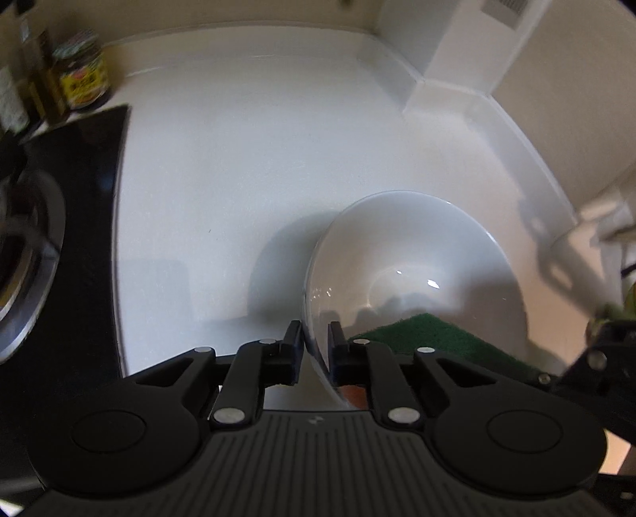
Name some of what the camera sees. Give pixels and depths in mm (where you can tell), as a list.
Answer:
- black hob [80, 239]: 191 mm
- white bowl [417, 255]: 209 mm
- steel burner ring [24, 259]
- labelled jar [82, 80]

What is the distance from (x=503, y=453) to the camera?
41 mm

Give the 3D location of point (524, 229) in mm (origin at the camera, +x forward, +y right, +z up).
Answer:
(322, 269, 40)

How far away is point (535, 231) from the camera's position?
0.328 metres

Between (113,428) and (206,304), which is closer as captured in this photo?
(113,428)

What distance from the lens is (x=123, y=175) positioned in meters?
0.232

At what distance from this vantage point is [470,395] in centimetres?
6.1

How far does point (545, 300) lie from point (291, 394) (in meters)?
0.309

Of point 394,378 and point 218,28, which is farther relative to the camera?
point 218,28

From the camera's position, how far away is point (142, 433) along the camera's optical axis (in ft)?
0.158

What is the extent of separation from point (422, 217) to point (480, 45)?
0.312 meters

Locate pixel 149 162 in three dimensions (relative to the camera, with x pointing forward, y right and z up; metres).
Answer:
(0.244, -0.164, 0.094)

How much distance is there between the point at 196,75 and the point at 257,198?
22.9 centimetres

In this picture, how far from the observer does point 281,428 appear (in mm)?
56

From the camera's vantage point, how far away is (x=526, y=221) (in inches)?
13.04

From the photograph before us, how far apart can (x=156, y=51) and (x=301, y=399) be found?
0.452 m

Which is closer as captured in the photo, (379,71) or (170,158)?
(170,158)

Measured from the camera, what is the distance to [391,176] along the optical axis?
0.981 ft
